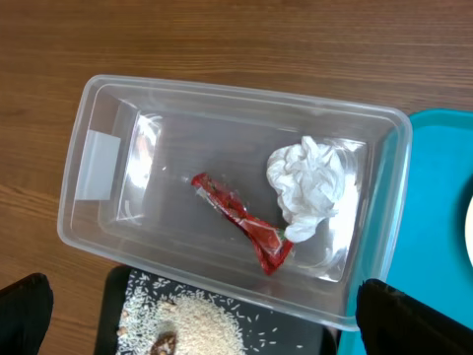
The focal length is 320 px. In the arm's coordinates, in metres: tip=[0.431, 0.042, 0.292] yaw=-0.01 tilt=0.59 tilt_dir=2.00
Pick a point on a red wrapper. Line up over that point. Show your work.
Red wrapper: pixel (271, 246)
Spot straight below the gripper: (271, 226)
Gap right in the picture ≈ -0.001 m
Gap up in the picture ≈ -0.022 m
Picture right, in the arm's axes = (cos(yaw), sin(yaw)) = (cos(-0.01), sin(-0.01)) = (1.000, -0.010)
Picture up, in the arm's axes = (-sin(yaw), cos(yaw)) = (0.010, 1.000)
Move = gap right × picture right + gap up × picture up = -0.001 × (1.000, -0.010) + (-0.022) × (0.010, 1.000) = (-0.001, -0.022) m
Target = tip + move = (0.431, 0.042) + (-0.001, -0.022) = (0.430, 0.020) m
Length of the move = √((-0.001)² + (-0.022)²) = 0.022 m
Lined up already (within 0.02 m)? 0.022 ≥ 0.02, so no
